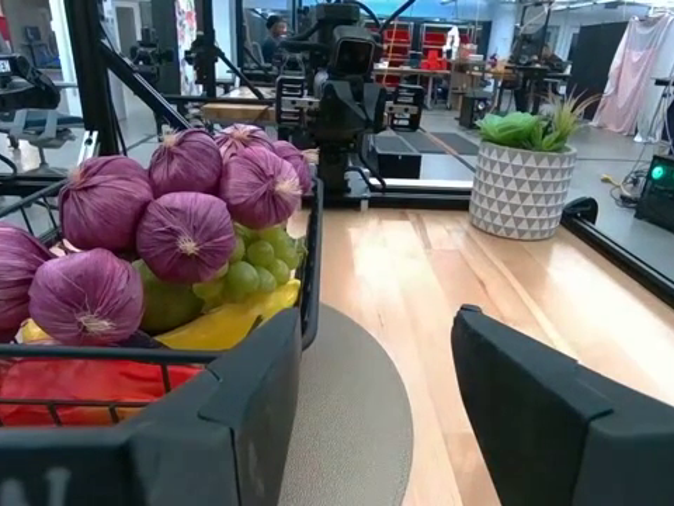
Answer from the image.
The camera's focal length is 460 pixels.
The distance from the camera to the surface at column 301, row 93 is 55cm.
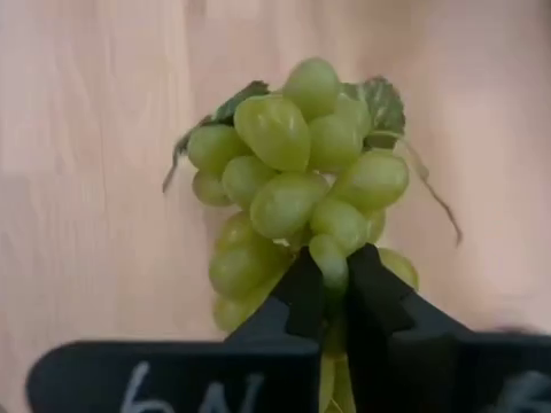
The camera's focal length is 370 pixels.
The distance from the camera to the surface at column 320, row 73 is 11cm.
